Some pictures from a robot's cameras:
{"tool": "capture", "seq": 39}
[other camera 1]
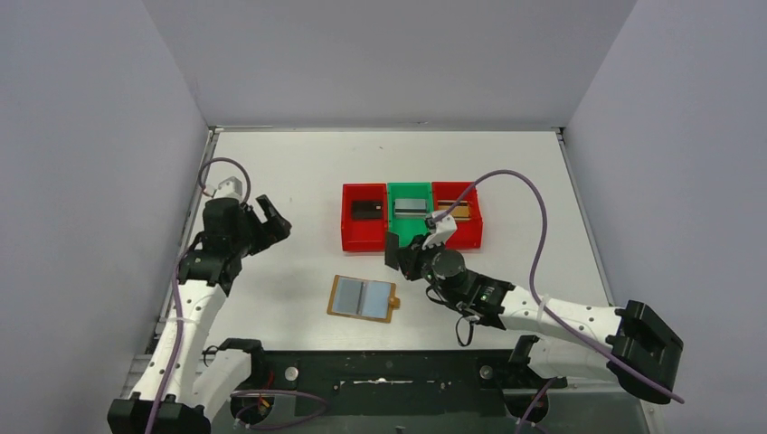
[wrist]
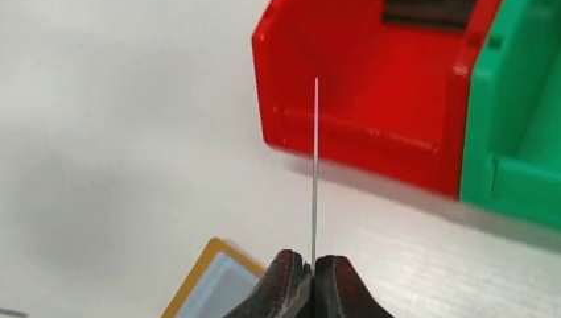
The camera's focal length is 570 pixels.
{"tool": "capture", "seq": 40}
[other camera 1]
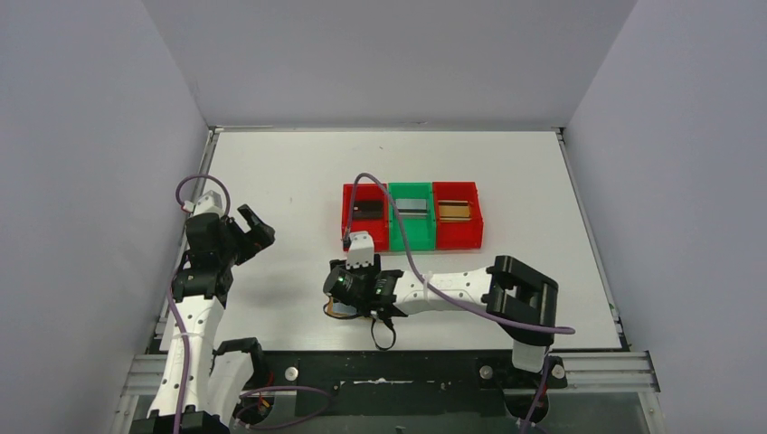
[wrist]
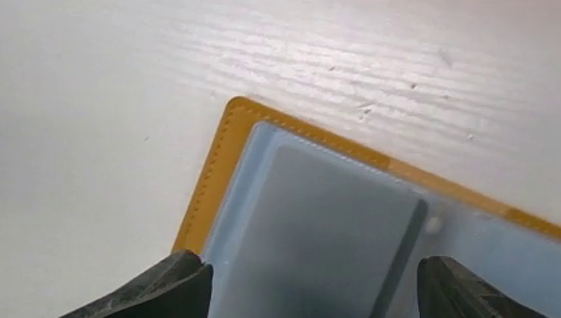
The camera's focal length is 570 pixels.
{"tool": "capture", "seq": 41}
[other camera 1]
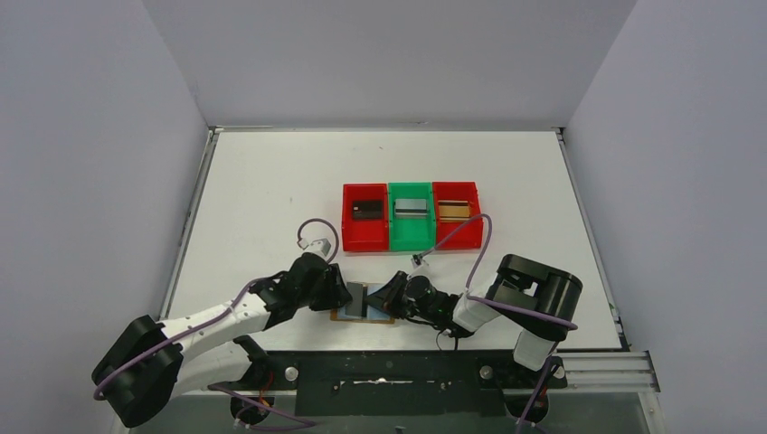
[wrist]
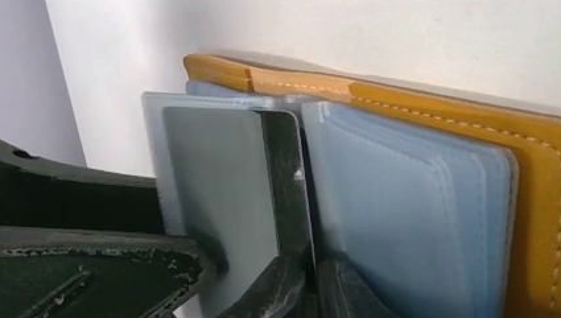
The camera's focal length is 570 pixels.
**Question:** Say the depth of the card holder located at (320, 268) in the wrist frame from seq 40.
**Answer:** Its depth is about 19.3 centimeters.

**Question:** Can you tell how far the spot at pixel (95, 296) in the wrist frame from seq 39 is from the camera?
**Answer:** The spot at pixel (95, 296) in the wrist frame from seq 39 sits about 38.3 centimeters away.

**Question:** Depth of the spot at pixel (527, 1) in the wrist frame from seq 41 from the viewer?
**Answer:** It's 8.2 centimeters away.

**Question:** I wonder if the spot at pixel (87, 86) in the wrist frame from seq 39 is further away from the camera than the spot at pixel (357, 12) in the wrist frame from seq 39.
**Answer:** yes

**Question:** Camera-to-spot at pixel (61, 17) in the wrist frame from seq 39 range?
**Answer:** Depth: 54.5 centimeters.

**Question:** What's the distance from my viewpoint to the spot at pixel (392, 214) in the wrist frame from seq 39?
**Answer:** Estimated at 31.0 centimeters.

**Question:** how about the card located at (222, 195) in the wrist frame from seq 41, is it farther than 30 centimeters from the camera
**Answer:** no

